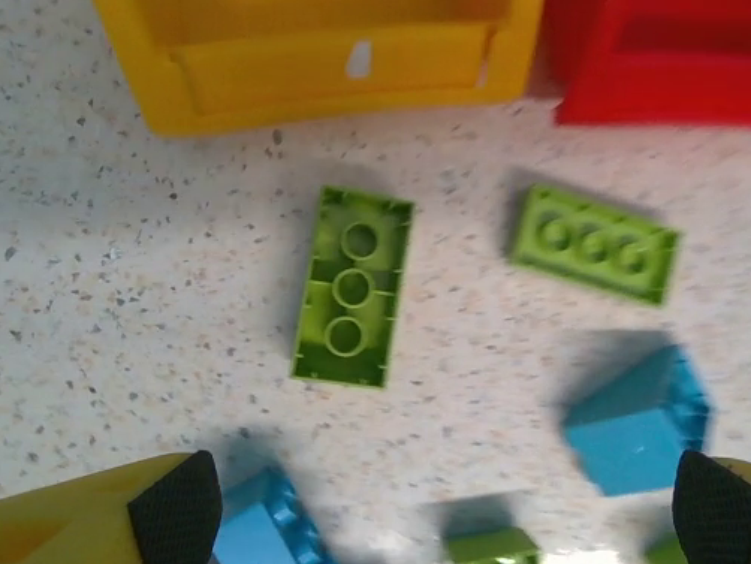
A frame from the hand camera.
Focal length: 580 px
Which way should the gripper drift, left or right, to steer clear of the yellow bin @ 249,18?
A. left
B. right
Answer: B
Dragging a cursor across the photo from the right edge to the left edge, which would it pass first, the blue brick @ 630,430 or the green lego @ 352,290?
A. the blue brick
B. the green lego
Answer: A
From the camera's spot, on which side of the blue brick @ 630,430 should I tell someone to look for the green lego @ 352,290, right or left?
A. left
B. right
Answer: A
